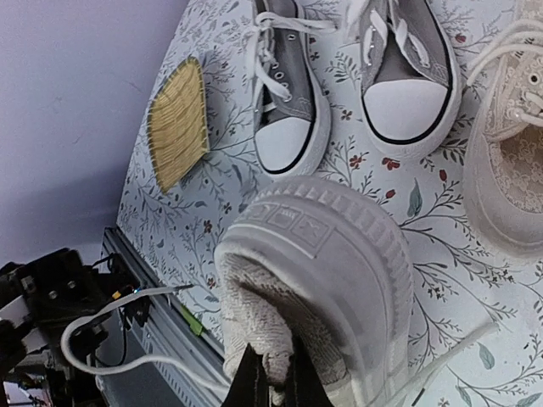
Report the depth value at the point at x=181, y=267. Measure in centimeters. That's 42.0 centimeters.
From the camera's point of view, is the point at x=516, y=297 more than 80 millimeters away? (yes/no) Yes.
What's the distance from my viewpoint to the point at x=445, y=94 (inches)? That's 7.1 inches.
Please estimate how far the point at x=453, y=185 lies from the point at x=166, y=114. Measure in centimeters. Estimated: 46.6 centimeters.
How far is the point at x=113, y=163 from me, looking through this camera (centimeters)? Close to 65.3 centimeters.
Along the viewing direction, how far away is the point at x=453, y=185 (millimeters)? Roughly 201 millimeters.
